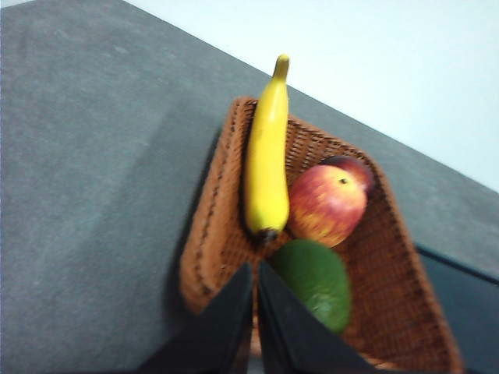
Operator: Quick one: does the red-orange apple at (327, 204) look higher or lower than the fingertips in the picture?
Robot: Higher.
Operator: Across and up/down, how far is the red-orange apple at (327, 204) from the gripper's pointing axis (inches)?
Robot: right by 2.4 / down by 1.9
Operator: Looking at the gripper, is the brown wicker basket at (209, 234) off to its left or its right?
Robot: left
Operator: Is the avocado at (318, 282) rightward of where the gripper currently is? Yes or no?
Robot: Yes.
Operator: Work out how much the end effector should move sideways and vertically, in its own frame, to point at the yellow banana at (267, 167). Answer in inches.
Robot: right by 0.4 / down by 1.0
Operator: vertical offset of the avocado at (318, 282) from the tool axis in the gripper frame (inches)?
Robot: down by 2.6
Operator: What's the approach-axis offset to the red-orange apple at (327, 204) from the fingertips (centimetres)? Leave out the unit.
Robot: 17.2
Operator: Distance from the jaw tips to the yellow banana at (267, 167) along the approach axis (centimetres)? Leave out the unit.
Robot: 20.2
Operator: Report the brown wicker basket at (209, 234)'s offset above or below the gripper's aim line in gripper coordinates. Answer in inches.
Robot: down by 1.2
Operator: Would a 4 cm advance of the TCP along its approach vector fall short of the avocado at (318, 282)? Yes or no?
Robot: Yes.
